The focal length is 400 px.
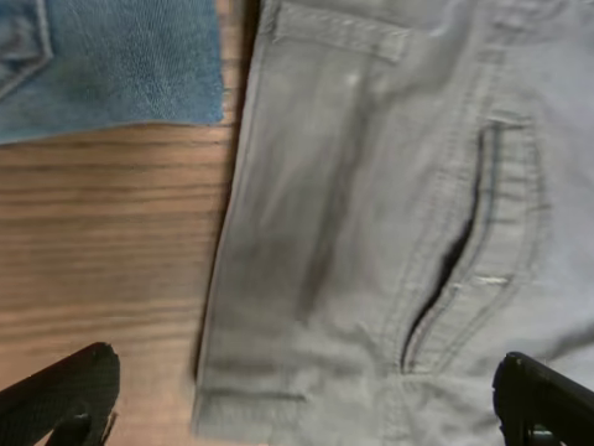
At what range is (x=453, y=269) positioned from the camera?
20.1 centimetres

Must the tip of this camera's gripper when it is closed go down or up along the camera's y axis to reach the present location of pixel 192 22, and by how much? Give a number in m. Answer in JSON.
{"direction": "up", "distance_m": 0.092}

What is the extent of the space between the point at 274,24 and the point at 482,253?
145mm

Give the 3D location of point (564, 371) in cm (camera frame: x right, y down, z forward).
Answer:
(16.1, 8.9, 23.3)

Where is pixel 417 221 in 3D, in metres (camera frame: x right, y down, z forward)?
(0.057, -0.001, 0.189)

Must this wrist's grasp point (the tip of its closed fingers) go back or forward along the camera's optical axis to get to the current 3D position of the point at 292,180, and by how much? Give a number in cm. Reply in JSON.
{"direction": "forward", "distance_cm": 7.9}

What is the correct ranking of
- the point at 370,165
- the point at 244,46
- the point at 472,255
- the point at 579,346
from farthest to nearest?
the point at 579,346
the point at 472,255
the point at 370,165
the point at 244,46

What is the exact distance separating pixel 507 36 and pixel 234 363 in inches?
7.70

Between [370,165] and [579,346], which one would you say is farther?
[579,346]

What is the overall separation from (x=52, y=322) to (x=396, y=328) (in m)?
0.165

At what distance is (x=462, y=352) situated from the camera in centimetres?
21.7

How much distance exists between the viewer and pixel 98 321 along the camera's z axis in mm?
186

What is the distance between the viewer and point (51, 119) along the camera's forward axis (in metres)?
0.129

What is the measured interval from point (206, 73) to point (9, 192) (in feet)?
0.326

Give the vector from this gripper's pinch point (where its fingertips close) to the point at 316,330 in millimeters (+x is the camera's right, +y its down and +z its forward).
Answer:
(8, 20, 108)

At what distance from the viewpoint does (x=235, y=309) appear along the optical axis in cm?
19.3

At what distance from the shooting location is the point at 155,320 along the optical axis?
0.189m

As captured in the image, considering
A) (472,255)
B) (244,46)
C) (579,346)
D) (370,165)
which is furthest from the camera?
(579,346)

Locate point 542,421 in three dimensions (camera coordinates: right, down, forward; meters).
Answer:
(0.049, 0.039, 0.077)

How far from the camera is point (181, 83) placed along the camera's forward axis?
0.125 metres

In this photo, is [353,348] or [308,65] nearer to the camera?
[308,65]

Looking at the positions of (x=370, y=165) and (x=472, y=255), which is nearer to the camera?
(x=370, y=165)

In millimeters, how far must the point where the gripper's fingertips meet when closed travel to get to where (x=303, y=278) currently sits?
97

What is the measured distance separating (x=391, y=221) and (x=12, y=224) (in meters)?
0.161

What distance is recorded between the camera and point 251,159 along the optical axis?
0.169 m

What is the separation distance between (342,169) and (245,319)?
0.085 meters

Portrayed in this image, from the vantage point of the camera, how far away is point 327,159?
6.82 inches
